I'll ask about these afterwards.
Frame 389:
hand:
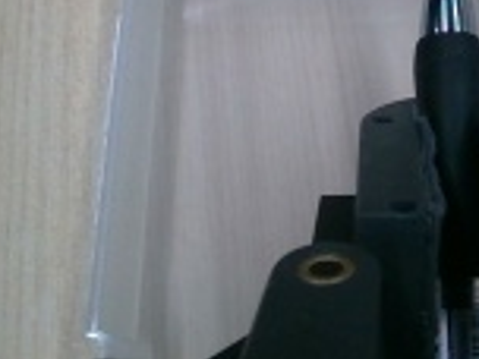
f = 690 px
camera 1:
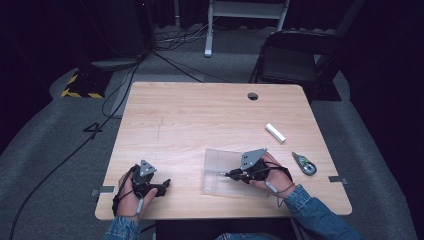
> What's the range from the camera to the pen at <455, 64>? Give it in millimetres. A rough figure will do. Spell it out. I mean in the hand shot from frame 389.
Eighty-nine millimetres.
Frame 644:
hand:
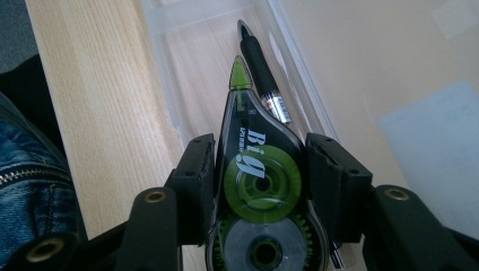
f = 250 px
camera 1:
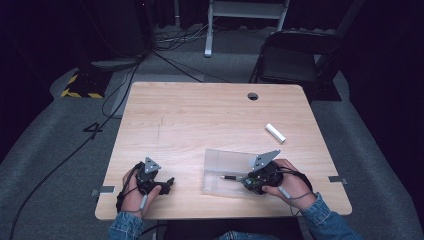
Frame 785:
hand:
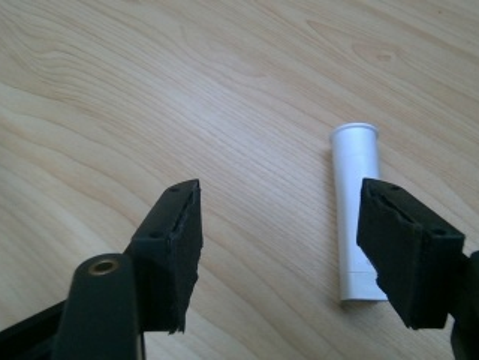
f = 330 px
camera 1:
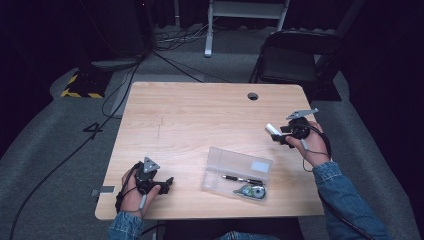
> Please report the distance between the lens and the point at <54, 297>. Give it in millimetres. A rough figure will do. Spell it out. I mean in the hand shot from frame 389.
One hundred thirty millimetres.
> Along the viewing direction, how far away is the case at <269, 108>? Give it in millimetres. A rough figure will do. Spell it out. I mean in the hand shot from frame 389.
One hundred thirty-five millimetres.
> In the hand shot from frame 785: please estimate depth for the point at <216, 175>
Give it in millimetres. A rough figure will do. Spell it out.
One hundred ninety millimetres.
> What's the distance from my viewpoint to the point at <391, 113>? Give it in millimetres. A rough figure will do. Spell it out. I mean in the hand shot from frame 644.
One hundred forty-four millimetres.
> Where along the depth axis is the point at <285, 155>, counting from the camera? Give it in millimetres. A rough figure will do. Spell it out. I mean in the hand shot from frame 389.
One hundred thirty-two millimetres.
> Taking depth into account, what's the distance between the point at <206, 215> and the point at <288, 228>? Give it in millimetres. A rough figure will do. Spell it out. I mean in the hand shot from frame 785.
Forty-six millimetres.
